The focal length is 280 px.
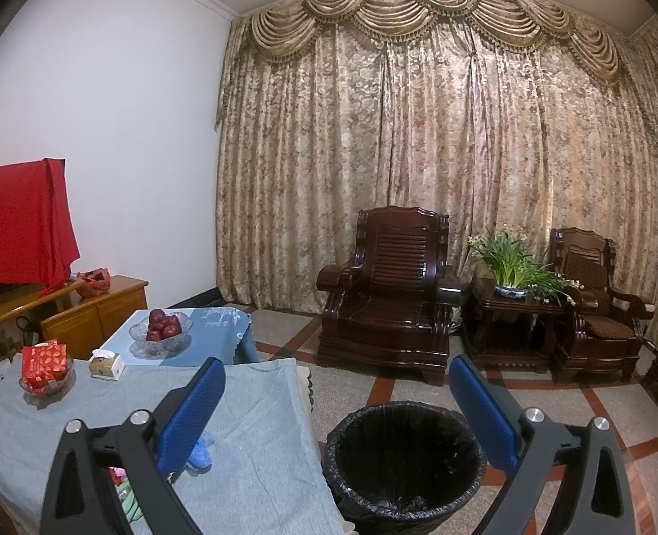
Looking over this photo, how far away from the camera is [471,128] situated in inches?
73.09

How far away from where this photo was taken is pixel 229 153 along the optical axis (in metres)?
2.632

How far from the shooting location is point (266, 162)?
98.36 inches

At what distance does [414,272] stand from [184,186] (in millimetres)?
2188

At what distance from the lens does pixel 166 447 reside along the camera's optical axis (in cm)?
6.2

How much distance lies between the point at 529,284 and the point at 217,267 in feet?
9.488

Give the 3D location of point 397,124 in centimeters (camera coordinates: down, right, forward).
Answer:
(-118.2, 55.4, 201.1)

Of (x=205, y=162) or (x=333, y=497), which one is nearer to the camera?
(x=333, y=497)

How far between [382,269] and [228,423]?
1682mm

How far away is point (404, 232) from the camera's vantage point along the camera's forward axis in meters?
2.043

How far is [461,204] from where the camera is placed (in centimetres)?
199.3

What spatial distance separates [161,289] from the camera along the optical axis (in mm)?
2140

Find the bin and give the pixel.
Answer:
(403, 460)

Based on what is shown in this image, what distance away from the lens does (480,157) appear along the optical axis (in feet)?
6.021

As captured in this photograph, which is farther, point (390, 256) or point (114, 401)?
point (390, 256)

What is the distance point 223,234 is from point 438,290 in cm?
226.9

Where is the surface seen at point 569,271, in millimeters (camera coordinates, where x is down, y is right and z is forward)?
(3, 1830, 1515)

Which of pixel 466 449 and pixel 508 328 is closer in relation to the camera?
pixel 466 449
